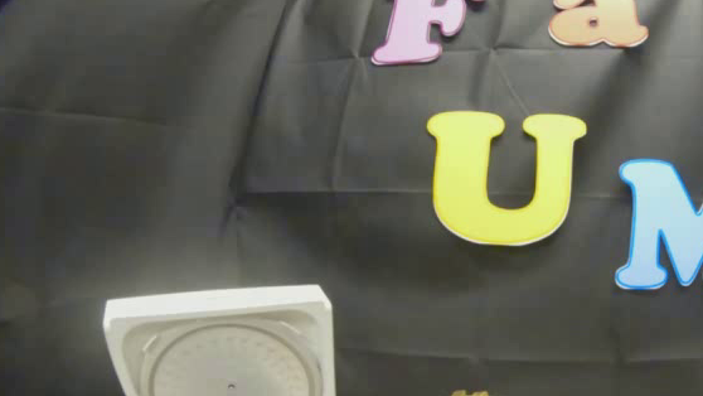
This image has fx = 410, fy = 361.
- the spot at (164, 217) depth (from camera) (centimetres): 91.9
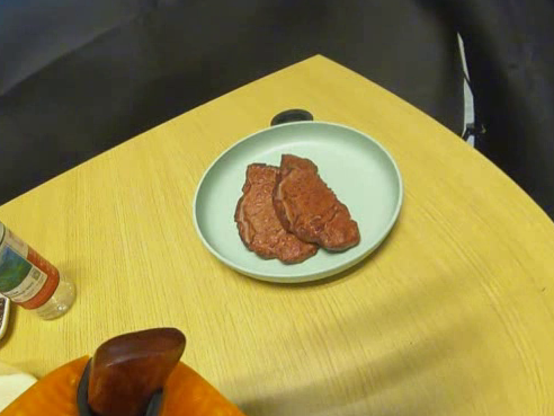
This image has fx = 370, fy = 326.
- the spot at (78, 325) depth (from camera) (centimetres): 31.5
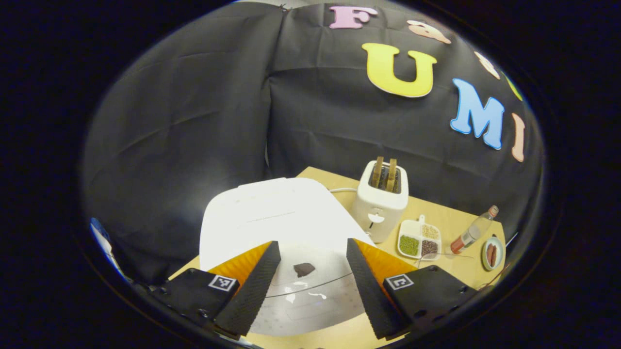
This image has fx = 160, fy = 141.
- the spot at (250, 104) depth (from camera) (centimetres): 55.9
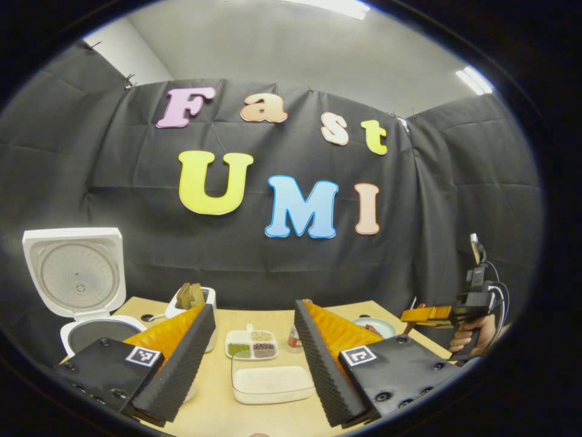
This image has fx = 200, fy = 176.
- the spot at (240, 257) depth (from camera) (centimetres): 90.4
